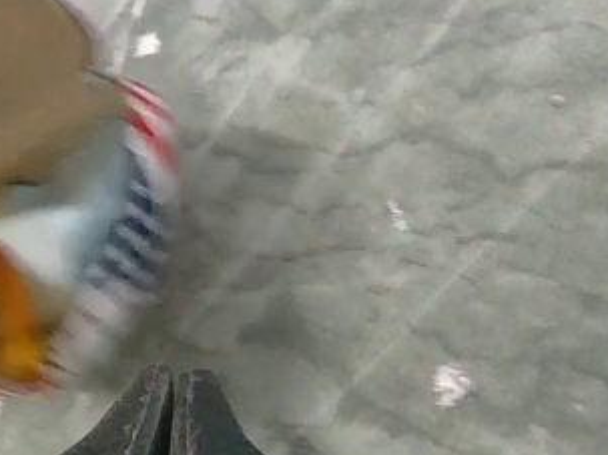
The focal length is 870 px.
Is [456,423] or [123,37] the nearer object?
[456,423]

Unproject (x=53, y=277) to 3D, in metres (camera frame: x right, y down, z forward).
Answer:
(-0.046, 0.009, 0.155)

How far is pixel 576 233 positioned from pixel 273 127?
66mm

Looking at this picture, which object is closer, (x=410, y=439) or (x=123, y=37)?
(x=410, y=439)

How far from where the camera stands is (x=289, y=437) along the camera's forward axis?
6.10 inches

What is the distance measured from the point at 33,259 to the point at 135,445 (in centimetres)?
6.4

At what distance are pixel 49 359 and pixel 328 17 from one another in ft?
0.271

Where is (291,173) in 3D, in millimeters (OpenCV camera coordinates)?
(-3, -10, 166)

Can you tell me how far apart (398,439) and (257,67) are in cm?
8.0

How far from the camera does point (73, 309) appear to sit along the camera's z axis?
0.156 m

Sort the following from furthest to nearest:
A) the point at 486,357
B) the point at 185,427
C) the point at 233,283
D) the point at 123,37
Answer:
the point at 123,37
the point at 233,283
the point at 486,357
the point at 185,427

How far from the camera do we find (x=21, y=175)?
16.2cm

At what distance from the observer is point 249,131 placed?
176 millimetres

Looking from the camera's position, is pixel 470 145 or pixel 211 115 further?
pixel 211 115

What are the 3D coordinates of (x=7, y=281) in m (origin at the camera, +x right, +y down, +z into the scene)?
(-0.054, 0.010, 0.153)

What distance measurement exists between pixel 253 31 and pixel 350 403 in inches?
3.13

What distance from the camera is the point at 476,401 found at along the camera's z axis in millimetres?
133

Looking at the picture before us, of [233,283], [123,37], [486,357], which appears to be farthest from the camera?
[123,37]

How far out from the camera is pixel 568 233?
12.9cm

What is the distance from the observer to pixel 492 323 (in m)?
0.134

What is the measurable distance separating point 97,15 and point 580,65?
0.132m

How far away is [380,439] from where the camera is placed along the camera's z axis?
143 millimetres

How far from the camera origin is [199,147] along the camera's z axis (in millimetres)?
185
